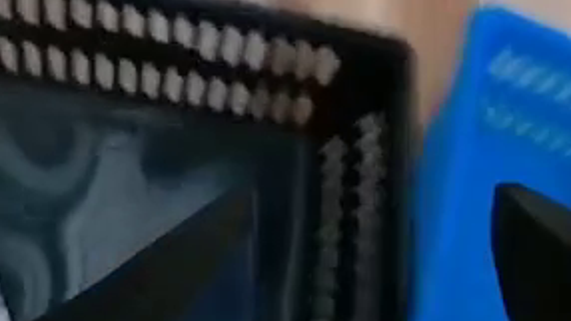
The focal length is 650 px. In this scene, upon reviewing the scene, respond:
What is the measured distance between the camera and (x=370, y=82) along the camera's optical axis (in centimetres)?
18.5

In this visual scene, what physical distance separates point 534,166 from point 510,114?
28mm

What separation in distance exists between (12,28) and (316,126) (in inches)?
3.72

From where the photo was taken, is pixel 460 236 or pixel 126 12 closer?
pixel 126 12

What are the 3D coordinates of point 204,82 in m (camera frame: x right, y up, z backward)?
(-0.024, 0.024, -0.198)

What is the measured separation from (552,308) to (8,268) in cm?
15.1

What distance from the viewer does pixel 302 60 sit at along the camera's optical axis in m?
0.185

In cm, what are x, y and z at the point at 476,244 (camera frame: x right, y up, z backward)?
(6.6, -2.9, -22.4)

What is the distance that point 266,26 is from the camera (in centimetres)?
17.4

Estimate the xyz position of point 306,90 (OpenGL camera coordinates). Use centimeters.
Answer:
(0.7, 2.2, -19.7)

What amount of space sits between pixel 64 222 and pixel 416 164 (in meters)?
0.102

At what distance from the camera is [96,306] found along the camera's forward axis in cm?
6.7

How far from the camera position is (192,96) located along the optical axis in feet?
0.670

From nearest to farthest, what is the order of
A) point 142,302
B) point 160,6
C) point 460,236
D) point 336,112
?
point 142,302 → point 160,6 → point 336,112 → point 460,236

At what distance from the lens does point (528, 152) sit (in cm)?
23.6

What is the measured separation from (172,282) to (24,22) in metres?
0.130

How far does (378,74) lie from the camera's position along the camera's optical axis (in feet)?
0.598

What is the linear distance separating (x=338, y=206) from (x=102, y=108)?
80 mm

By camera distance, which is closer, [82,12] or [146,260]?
[146,260]

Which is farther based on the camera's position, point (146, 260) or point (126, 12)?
point (126, 12)

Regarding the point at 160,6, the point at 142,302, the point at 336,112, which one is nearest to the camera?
the point at 142,302

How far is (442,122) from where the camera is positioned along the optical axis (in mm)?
177

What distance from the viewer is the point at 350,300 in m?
0.175
